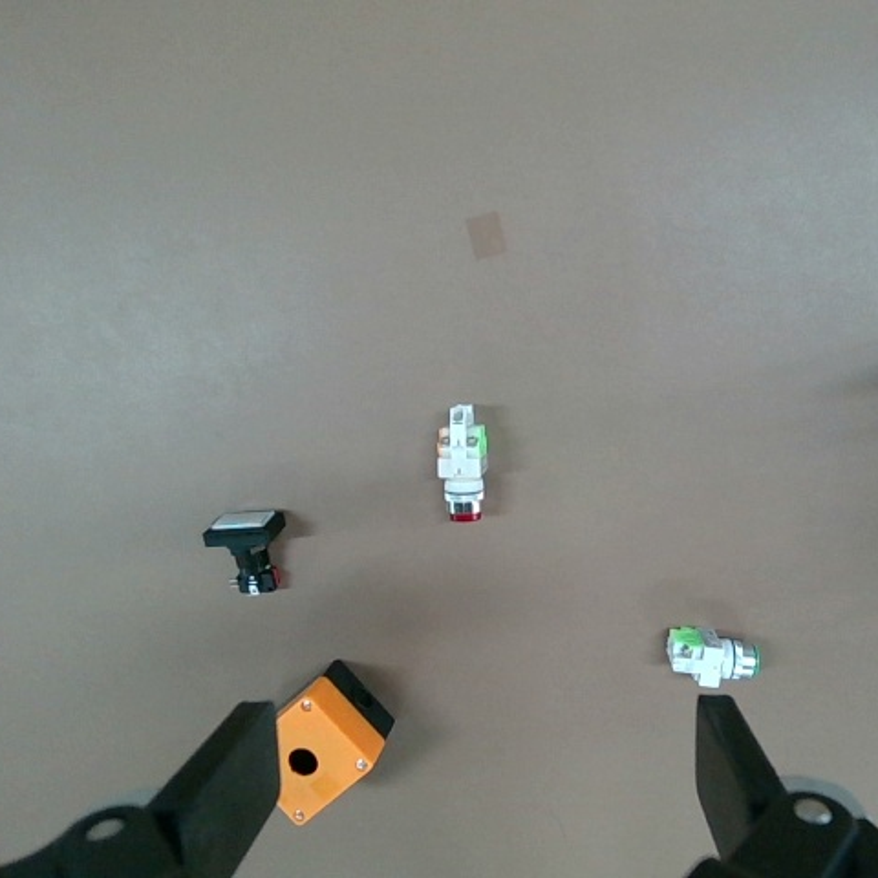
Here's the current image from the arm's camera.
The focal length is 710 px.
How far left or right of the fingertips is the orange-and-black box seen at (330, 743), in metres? left by 0.137 metres
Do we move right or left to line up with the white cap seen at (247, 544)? left
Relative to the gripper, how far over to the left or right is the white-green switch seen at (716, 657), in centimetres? right by 13.8 centimetres
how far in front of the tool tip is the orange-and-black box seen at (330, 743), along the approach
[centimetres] about 32.2 centimetres
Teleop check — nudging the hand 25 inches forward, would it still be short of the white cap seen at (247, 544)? no
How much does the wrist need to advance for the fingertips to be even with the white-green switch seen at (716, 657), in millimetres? about 331 millimetres
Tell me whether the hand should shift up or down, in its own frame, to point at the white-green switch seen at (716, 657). down
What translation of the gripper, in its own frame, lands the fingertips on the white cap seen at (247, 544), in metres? left by 0.201 metres, down by 0.040 metres, forward by 0.349 metres
